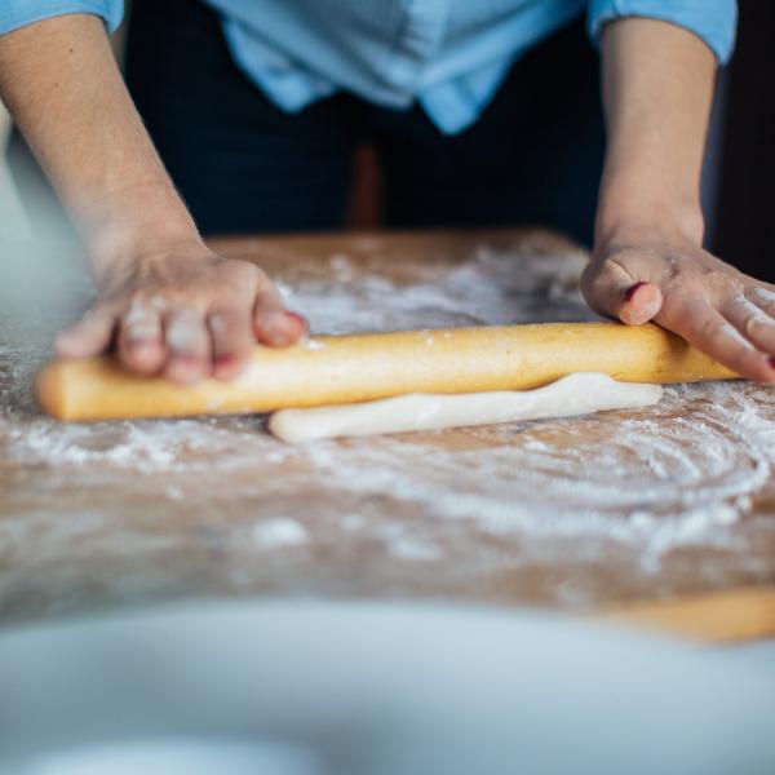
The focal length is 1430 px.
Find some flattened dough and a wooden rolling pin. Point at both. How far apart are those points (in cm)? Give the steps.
Flattened dough: pixel (463, 408), depth ≈ 79.7 cm
Wooden rolling pin: pixel (382, 370), depth ≈ 79.2 cm
Difference in the image plane ≈ 5.0 cm
Depth difference = 79.7 − 79.2 = 0.5 cm
Total distance = √(difference in the image plane² + depth difference²) = √(5.0² + 0.5²) = 5.0 cm
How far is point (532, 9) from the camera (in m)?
1.08
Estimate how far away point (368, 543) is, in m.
0.68
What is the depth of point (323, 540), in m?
0.68
